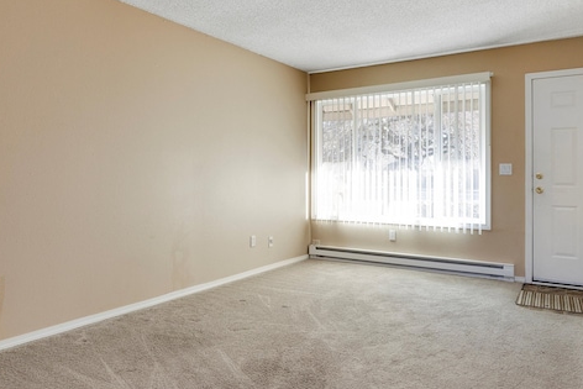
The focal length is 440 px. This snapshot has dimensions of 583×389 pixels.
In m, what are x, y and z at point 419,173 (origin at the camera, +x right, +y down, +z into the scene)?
(1.47, -0.24, 4.91)

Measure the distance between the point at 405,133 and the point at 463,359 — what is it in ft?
9.88

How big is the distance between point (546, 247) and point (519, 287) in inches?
19.8

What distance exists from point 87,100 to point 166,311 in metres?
1.75

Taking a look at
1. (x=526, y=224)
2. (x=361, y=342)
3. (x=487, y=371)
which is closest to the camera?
(x=487, y=371)

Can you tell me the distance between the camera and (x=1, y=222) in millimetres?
2915

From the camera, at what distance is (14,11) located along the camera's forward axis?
2.94 meters

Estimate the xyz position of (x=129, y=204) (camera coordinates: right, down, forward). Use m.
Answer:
(-1.31, 0.08, 3.67)

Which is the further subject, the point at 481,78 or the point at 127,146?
the point at 481,78

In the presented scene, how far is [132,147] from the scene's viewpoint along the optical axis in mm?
3679

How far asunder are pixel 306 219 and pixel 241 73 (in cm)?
209

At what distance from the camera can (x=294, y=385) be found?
2.28 m

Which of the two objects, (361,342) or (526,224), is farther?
(526,224)

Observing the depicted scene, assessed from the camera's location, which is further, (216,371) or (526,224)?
(526,224)

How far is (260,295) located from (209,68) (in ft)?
7.36

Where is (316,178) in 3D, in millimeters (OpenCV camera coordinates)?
(341, -214, 5737)

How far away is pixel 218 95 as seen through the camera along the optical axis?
14.6 feet

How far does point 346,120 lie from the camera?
5474 mm

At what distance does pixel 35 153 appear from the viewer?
306cm

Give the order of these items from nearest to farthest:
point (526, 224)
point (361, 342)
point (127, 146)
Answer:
point (361, 342) < point (127, 146) < point (526, 224)

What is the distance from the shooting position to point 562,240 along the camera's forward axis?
414cm

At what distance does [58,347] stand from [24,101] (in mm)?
1611

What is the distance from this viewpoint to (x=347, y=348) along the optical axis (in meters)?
2.75
